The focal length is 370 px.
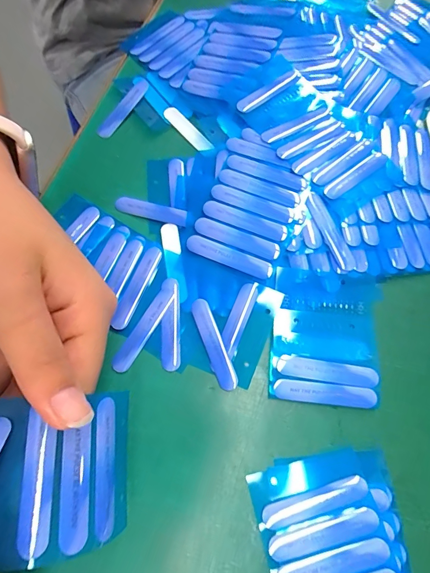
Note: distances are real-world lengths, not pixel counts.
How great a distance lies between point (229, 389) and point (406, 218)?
0.149m

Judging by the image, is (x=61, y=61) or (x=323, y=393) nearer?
(x=323, y=393)

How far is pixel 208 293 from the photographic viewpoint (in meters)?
0.209

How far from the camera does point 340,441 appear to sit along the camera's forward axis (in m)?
0.186

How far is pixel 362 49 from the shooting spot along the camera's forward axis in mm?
275

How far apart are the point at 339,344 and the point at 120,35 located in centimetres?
53.7

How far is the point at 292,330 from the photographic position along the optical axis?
20.2 centimetres

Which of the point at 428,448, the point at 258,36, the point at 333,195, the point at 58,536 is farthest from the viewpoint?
the point at 258,36

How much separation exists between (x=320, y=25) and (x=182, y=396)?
27.7cm

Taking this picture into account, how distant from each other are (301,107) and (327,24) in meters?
0.083

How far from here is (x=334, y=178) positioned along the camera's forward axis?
8.77 inches

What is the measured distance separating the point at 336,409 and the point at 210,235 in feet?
0.383

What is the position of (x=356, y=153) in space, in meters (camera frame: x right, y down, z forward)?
(0.090, -0.085, 0.233)

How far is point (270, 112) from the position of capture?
0.243 meters

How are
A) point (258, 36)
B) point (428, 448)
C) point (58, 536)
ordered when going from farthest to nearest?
point (258, 36) > point (428, 448) > point (58, 536)

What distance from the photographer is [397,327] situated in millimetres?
207

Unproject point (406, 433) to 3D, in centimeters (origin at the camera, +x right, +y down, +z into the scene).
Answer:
(9.7, 7.5, 18.7)

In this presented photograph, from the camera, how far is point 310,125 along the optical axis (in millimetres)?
238

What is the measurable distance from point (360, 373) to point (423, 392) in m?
0.038

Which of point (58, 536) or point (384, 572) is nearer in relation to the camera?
point (58, 536)

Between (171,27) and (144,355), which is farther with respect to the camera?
(171,27)

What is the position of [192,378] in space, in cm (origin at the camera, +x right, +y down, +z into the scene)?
(-1.2, 4.9, 19.6)

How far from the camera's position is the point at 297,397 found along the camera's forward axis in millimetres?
187
